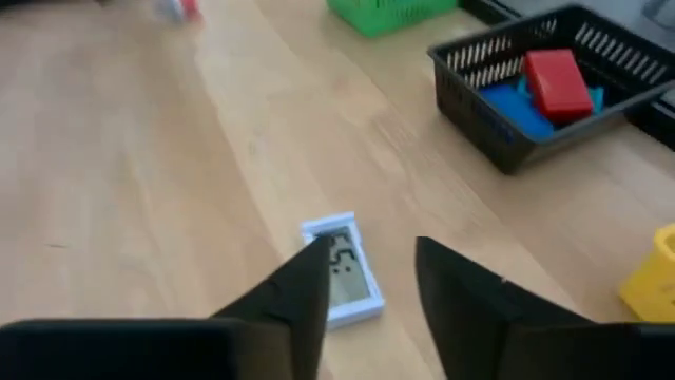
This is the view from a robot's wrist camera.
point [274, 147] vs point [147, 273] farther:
point [274, 147]
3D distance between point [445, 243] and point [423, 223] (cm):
2.0
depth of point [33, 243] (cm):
22.9
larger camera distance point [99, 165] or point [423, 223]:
point [99, 165]
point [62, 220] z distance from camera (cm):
23.9
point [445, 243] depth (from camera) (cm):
22.2
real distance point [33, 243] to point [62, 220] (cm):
2.1
